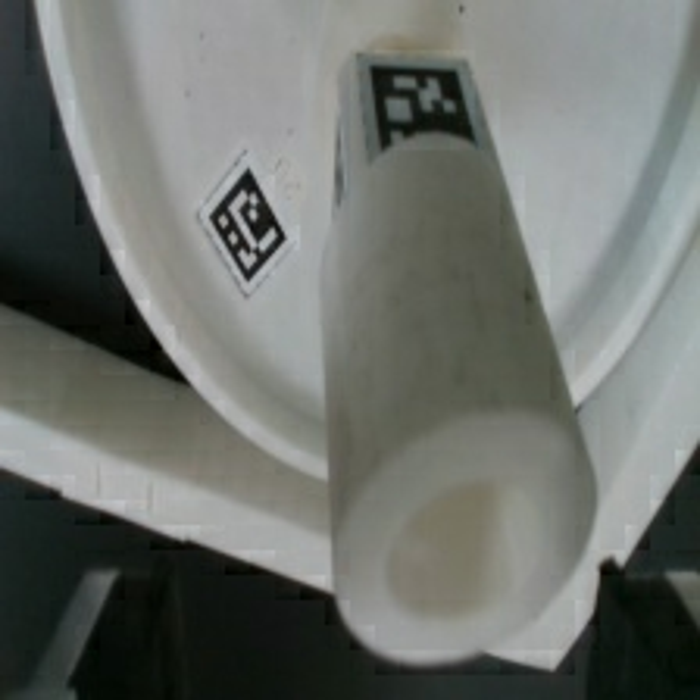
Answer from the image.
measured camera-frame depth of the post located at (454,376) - 2.6 inches
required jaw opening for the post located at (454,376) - 1.4 inches
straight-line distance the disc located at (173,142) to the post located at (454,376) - 4.8 inches
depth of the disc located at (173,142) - 6.3 inches
